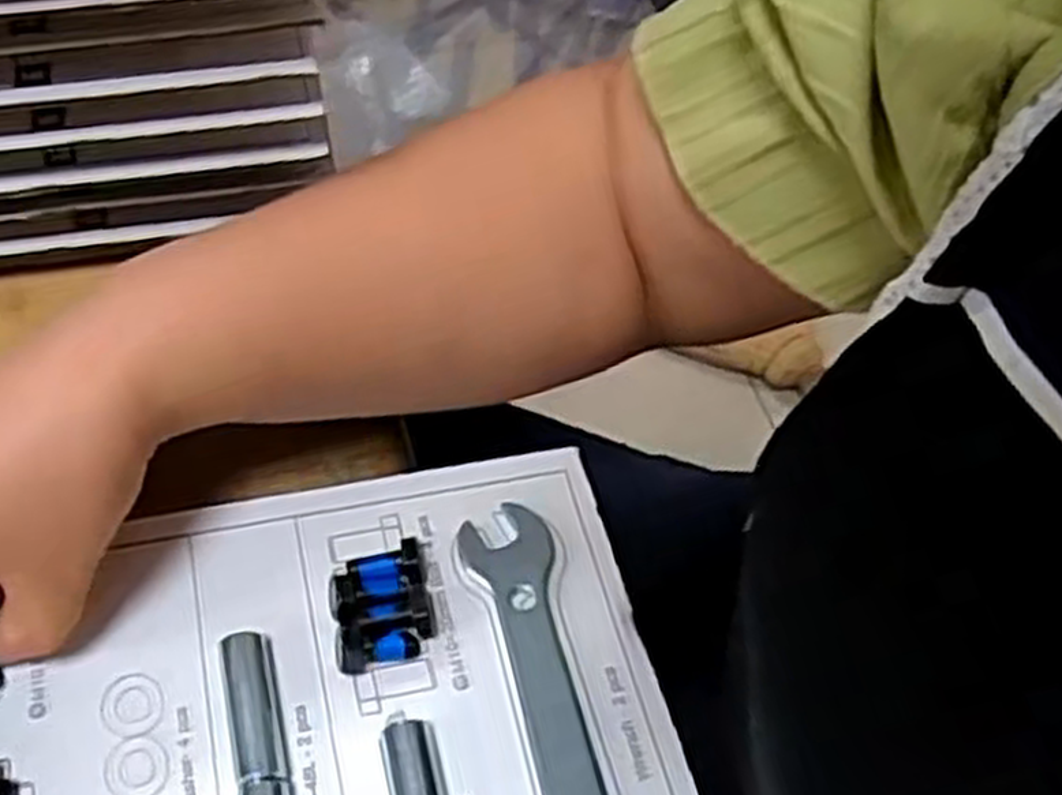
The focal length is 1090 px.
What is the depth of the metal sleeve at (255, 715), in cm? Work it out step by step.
Endpoints: (243, 631), (265, 780)
Actual span ≈ 4.9 cm
Span in pixels = sqrt((265 - 243)^2 + (780 - 631)^2) = 151 px
Depth = focal length * actual span / span in pixels = 1090 * 4.9 / 151 = 35.4 cm
